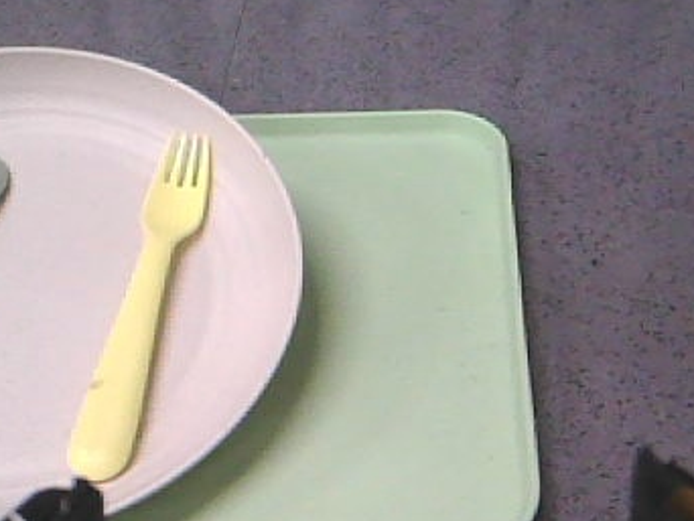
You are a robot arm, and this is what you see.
Which is further off, the spot at (425, 94) or the spot at (51, 236)?
spot at (425, 94)
Which is further off, the spot at (319, 337) or the spot at (441, 485)?
spot at (319, 337)
Say whether the spot at (161, 404) is located less than 30 centimetres from the camera that shot this. Yes or no?
No.
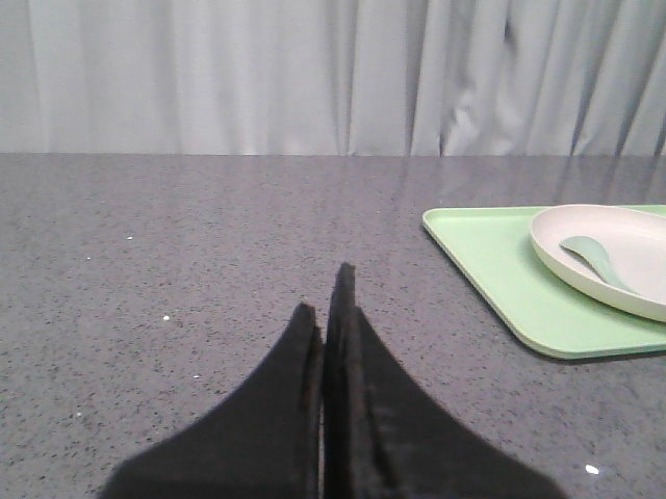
Which is further off, the spot at (224, 138) or the spot at (528, 150)?
spot at (528, 150)
Which is further off, the spot at (200, 260) or the spot at (191, 430)?
spot at (200, 260)
Say whether the spot at (641, 79) is located less than 46 centimetres from the camera that shot this. Yes or no?
No.
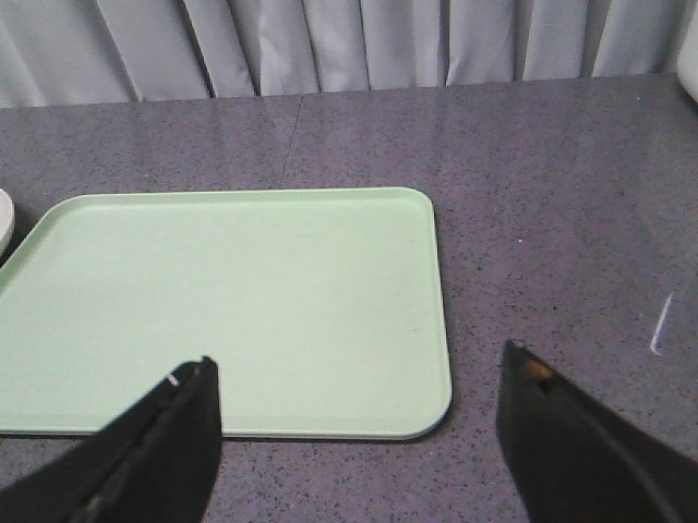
Which is further off, the spot at (410, 116) or the spot at (349, 267)?
spot at (410, 116)
Which is further off, the spot at (262, 483) or the spot at (534, 242)?
spot at (534, 242)
Say whether the spot at (242, 41) is located less than 100 centimetres from the camera that shot this. Yes or no?
Yes.
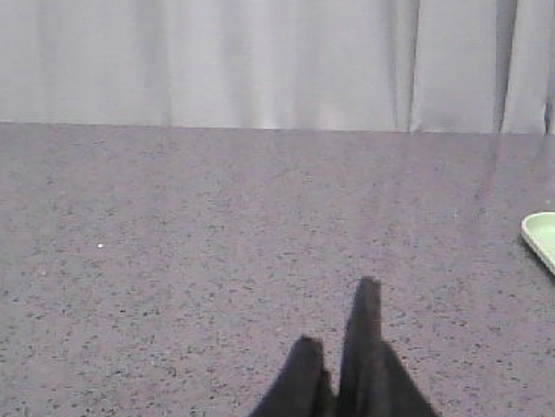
Which is further off, the spot at (496, 367) or the spot at (410, 90)?
spot at (410, 90)
Which is further off, the spot at (533, 55) or the spot at (516, 304)?
spot at (533, 55)
Say whether the spot at (478, 287) is located less than 30 centimetres from the camera that shot this. Yes or no?
No.
